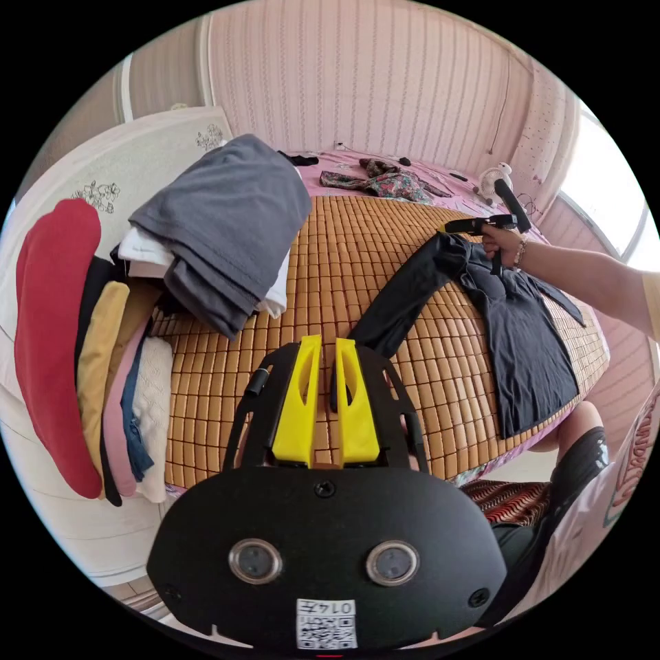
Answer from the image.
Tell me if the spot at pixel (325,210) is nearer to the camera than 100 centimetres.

yes

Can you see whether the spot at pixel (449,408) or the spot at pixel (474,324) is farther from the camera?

the spot at pixel (474,324)

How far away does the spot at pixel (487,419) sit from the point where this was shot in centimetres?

around 30.0 centimetres

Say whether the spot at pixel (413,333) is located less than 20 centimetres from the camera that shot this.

no

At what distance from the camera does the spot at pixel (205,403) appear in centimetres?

around 30.5 centimetres

